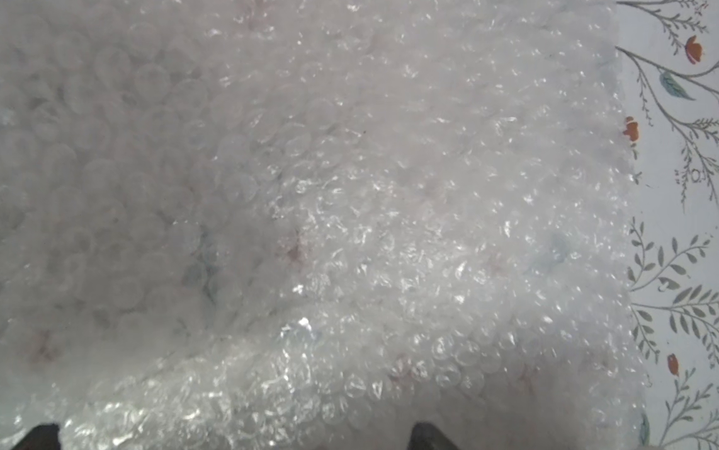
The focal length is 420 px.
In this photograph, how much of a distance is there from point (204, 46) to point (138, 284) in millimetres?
72

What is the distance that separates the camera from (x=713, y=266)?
0.764ft

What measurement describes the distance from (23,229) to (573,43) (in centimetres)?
20.6

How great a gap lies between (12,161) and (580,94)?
20.5cm

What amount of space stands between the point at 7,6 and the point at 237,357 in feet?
0.39

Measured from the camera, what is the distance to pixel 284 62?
0.13 metres

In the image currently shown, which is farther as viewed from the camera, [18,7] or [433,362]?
[433,362]

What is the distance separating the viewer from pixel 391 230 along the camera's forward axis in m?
0.15

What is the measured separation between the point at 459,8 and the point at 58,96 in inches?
5.45

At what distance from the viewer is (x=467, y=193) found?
167mm

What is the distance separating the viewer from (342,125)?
0.14 m

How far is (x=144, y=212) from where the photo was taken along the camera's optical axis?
11.6 centimetres

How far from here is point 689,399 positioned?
0.752ft

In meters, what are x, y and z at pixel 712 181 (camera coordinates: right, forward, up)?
(0.147, 0.231, 0.019)

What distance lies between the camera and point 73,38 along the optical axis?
10.4 cm

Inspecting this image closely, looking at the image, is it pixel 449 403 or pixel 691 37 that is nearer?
pixel 449 403

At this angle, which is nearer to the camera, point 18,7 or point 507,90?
point 18,7

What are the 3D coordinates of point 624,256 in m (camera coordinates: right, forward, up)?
(0.103, 0.208, -0.011)

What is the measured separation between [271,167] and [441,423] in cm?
10.6

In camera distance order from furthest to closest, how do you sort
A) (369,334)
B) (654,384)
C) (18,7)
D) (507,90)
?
(654,384) > (507,90) > (369,334) > (18,7)

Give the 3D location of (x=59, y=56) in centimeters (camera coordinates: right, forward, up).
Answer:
(-8.5, 10.2, 4.5)

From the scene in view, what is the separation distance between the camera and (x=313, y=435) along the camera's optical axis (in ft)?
0.47

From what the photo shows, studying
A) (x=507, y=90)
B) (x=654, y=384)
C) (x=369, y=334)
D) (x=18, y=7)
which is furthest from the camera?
(x=654, y=384)
